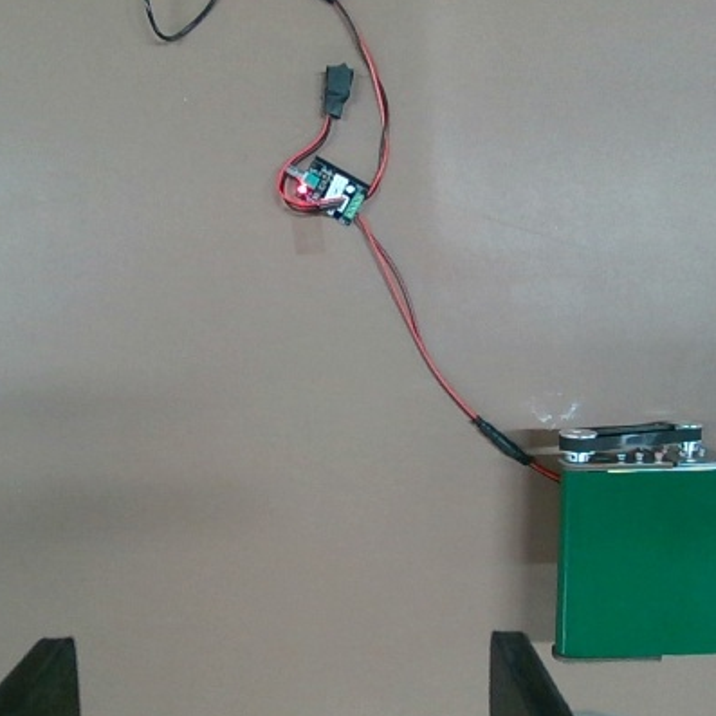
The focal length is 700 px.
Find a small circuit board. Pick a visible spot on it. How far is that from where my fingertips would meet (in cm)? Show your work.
Where the fingertips would meet: at (288, 650), depth: about 16.4 cm
Small circuit board: at (329, 184), depth: about 54.2 cm
Ahead = object depth - fingertip depth = 54.2 - 16.4 = 37.8 cm
Right of the fingertips: about 0.8 cm
Down from the fingertips: about -21.9 cm
Straight-line distance = sqrt(ahead^2 + right^2 + down^2) = sqrt(37.8^2 + 0.8^2 + (-21.9)^2) = 43.7 cm
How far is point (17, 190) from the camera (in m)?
0.545
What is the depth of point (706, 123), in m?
0.553
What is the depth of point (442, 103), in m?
0.546
